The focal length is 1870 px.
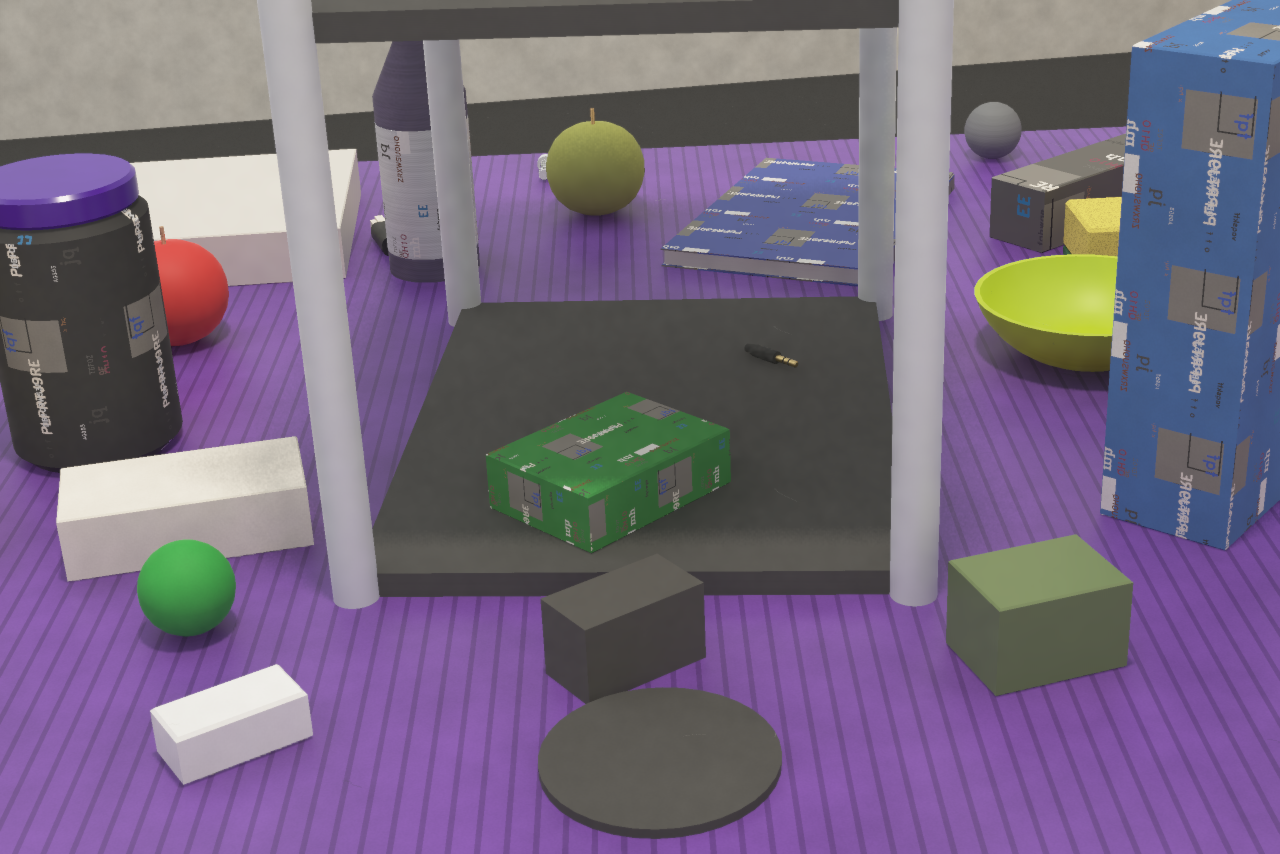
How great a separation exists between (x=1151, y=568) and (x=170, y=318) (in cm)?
55.1

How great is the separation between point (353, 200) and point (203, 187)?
0.098 meters

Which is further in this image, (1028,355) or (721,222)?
(721,222)

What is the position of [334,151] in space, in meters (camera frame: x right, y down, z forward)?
(-0.212, -0.191, 1.299)

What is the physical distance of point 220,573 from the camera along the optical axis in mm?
766

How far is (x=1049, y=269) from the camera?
1.048 metres

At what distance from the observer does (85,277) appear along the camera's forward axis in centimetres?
88.0

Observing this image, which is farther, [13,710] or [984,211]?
[984,211]

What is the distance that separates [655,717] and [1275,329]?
0.313 m

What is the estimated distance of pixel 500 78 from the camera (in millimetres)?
4024

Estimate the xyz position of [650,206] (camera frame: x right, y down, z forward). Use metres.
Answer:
(0.007, -0.149, 1.268)

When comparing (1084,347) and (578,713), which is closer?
(578,713)

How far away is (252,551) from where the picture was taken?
0.840 m

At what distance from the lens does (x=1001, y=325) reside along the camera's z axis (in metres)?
0.974

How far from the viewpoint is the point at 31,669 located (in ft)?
2.494

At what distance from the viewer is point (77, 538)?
32.18 inches

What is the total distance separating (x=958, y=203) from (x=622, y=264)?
241 millimetres
